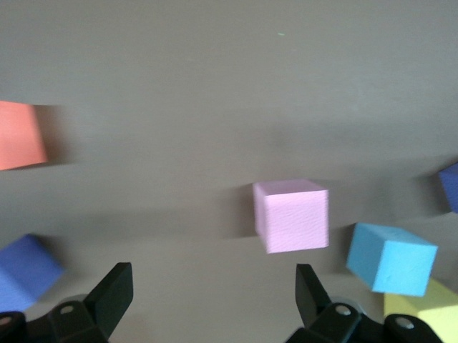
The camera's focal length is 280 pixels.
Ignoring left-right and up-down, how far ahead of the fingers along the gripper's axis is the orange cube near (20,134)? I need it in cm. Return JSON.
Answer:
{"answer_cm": 10.5}
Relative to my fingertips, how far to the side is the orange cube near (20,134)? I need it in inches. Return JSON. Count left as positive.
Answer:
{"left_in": 7.5}
